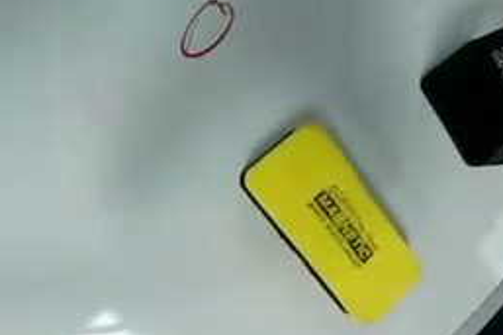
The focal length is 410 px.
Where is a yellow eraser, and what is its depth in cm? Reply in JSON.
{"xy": [308, 189], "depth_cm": 20.7}
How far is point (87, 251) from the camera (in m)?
0.21
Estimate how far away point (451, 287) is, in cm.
26.1
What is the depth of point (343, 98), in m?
0.24
